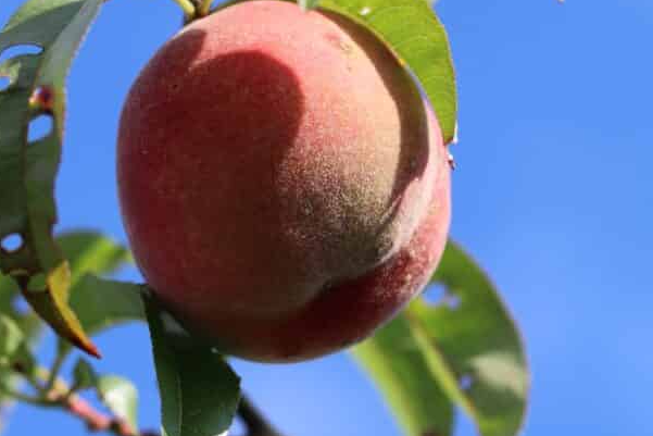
grip width for the peach at 281,181 (centimeters): 6.5
distance between the leaf with holes at 12,141 and the peach at 281,181 (centimeters): 5.4
the leaf with holes at 12,141 range from camera (centimeters): 36.6
